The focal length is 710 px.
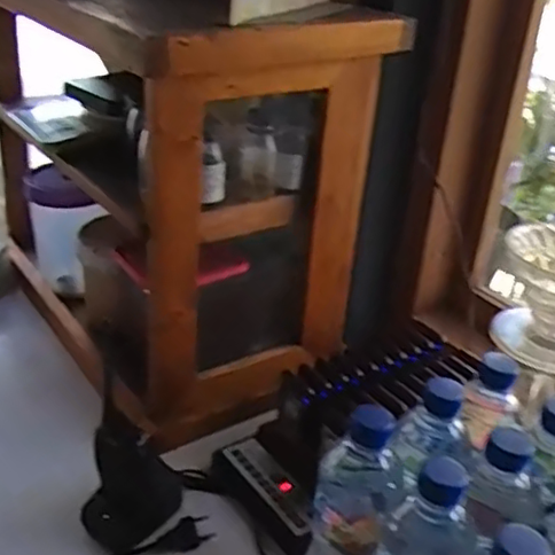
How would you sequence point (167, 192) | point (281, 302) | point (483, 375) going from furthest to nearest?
point (281, 302), point (167, 192), point (483, 375)

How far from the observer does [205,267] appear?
2.515 feet

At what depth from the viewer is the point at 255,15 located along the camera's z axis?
0.686 meters

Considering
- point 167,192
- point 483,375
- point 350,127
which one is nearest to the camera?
point 483,375

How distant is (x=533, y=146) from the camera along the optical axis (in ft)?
3.418

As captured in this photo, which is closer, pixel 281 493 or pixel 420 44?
pixel 281 493

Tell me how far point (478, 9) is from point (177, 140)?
0.405 metres

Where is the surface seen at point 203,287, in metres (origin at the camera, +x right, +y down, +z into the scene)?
(-0.081, 0.011, 0.783)

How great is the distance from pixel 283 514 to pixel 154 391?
18.9 cm

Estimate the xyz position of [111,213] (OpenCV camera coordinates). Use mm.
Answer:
(-233, -90, 993)

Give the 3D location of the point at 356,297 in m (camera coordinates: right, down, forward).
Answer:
(0.108, 0.027, 0.985)

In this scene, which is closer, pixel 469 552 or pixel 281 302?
pixel 469 552

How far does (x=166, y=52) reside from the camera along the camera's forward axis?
0.600 metres

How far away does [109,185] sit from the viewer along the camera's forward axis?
3.177ft

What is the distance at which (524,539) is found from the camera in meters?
0.437

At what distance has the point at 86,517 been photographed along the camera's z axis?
2.241 ft

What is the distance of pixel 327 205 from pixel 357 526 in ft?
1.247

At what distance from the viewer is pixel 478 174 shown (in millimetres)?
930

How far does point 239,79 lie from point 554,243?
0.328m

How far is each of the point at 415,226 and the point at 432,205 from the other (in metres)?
0.036

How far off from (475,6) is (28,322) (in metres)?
0.710

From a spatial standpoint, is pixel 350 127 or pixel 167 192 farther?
pixel 350 127

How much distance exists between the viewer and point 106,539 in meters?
0.681
